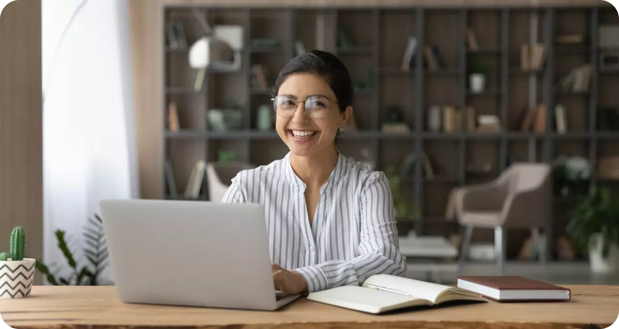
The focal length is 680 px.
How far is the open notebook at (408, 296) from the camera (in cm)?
132.1
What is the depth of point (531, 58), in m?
6.44
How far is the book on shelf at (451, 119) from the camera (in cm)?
648.0
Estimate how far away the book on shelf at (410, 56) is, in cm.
647.7
